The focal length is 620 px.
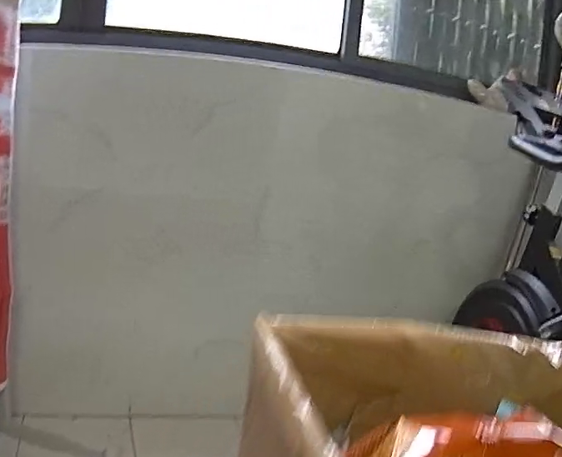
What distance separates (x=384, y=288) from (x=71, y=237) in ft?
2.583

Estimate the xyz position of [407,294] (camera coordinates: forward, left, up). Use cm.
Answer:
(160.0, -33.3, -16.6)

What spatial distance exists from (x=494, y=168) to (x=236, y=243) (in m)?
0.720

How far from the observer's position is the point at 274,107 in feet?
4.665

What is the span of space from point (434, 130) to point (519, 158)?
0.908 ft

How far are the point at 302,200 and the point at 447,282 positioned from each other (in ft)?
1.537

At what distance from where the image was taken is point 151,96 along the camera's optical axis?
1.339 m

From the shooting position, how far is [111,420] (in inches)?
55.86

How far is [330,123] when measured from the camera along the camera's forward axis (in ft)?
4.798

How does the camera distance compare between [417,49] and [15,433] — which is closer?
[15,433]

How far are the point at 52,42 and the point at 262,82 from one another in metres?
0.493

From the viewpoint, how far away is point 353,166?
1.496 meters

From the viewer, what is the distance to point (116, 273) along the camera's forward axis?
54.26 inches

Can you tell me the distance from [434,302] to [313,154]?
52.0cm

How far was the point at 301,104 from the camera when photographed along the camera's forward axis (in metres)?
1.437

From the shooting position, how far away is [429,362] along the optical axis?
13.80 inches

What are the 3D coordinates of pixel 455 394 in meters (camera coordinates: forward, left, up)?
(0.353, -0.107, -0.096)

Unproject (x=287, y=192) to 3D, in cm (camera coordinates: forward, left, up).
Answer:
(146.3, -1.5, 8.6)

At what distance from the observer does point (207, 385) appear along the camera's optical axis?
4.929 ft
